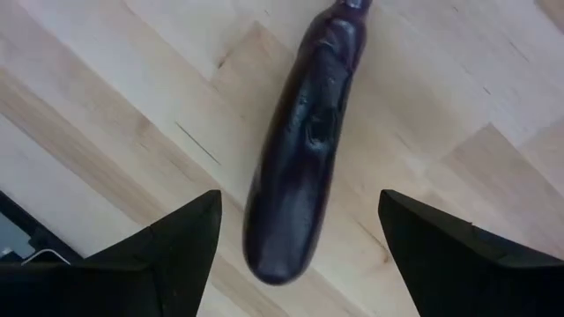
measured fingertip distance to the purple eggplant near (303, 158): 1.2 in
